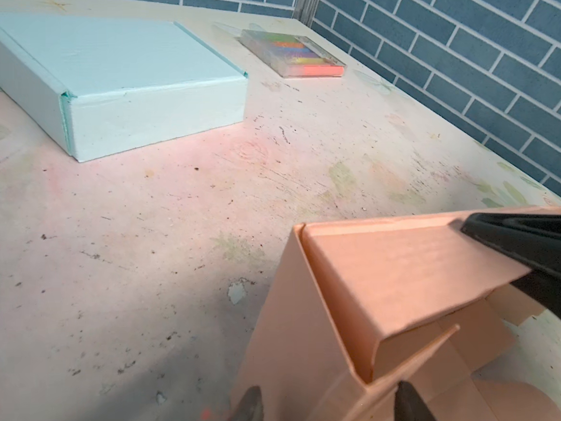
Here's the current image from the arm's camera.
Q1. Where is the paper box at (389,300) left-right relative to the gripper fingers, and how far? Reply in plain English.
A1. Roughly 1.6 centimetres to the right.

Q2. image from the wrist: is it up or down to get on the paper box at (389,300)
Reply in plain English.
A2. Up from the camera's view.

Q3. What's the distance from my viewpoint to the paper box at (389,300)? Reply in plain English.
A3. It's roughly 7.8 centimetres from the lens.

